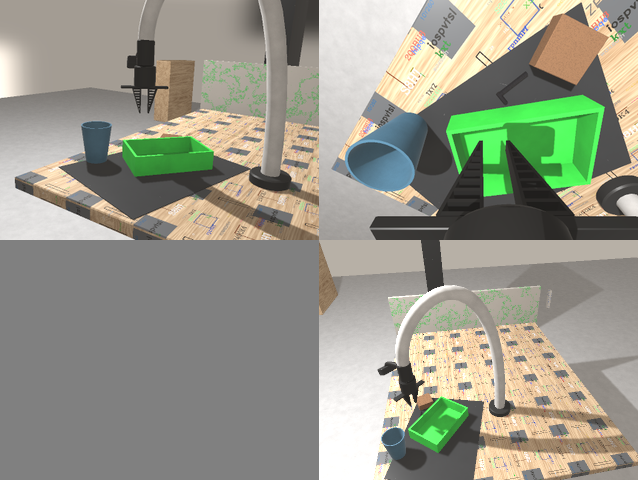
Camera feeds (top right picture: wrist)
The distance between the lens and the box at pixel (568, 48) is 7 in.
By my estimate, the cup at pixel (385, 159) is 9 in from the camera.
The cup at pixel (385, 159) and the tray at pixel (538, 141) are 9 in apart.
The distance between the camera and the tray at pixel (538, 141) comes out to 11 in.
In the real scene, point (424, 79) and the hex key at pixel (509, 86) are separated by 5 in, point to point.
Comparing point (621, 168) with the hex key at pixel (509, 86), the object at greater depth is point (621, 168).
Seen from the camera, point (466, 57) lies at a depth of 9 in.
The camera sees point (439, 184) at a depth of 13 in.
